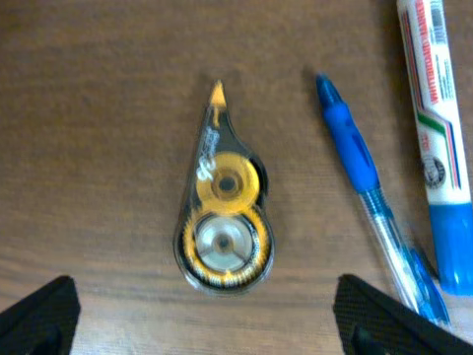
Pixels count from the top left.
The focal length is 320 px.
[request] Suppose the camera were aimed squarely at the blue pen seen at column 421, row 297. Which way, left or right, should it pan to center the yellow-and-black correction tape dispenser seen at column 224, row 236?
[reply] Left
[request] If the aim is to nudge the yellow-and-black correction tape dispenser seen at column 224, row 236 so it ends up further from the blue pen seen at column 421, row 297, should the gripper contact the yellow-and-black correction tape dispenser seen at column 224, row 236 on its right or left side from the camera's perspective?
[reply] Right
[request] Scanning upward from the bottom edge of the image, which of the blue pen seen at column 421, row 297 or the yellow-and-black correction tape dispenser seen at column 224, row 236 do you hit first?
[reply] The blue pen
